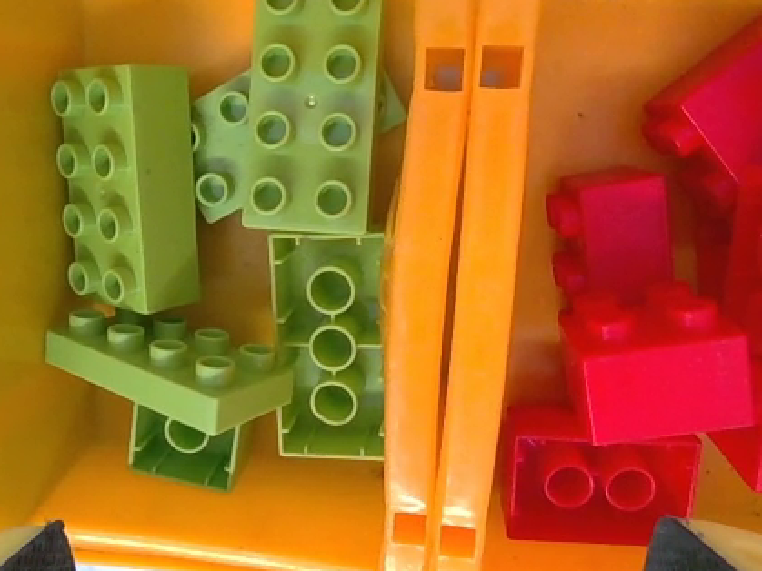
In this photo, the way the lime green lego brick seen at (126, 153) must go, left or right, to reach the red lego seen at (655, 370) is right.
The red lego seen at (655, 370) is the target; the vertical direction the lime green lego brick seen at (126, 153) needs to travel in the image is down.
